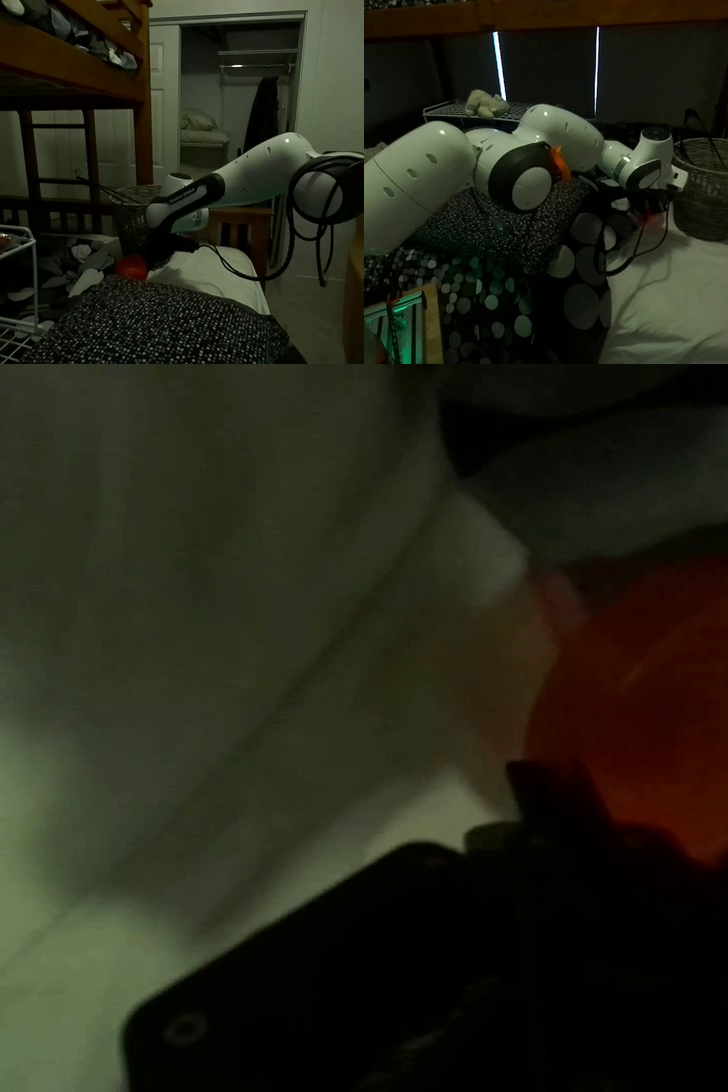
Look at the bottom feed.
Operator: Checking: how far is the spot at (198, 962) from my camera right now?
Robot: Around 27.0 cm
Operator: So how far away from us is the spot at (106, 758) in this picture?
Robot: Around 21.6 cm
Operator: Compared with the spot at (235, 472), is the spot at (188, 776) closer to the camera?
Robot: Nope
Operator: The small round red plastic-looking bowl at (695, 709) is how far from the camera?
Robot: Around 19.4 cm
Operator: How far does the camera sit from the spot at (99, 536)?
Robot: Around 18.0 cm
Operator: What is the depth value of the spot at (147, 600)?
Robot: Around 19.2 cm
Operator: Tell me the distance from the viewpoint to the spot at (723, 730).
Robot: Around 19.6 cm
